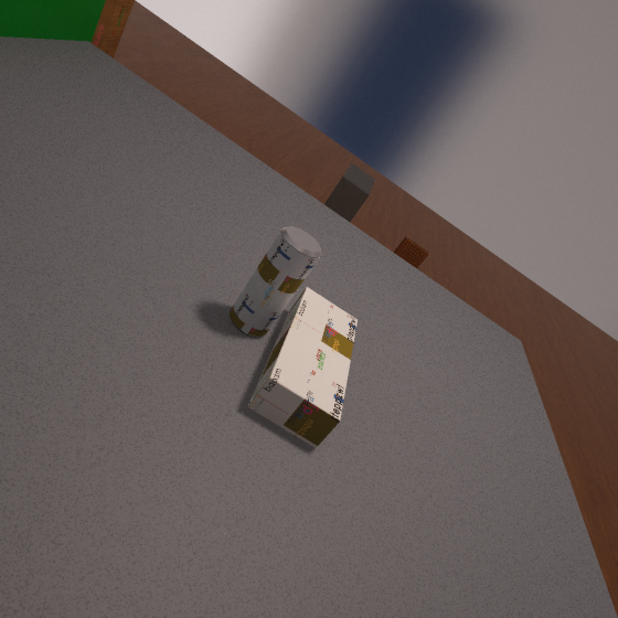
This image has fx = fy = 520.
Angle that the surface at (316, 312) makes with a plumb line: 90 degrees
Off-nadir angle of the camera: 63 degrees
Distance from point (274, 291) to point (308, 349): 8 centimetres
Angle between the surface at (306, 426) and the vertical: 0 degrees
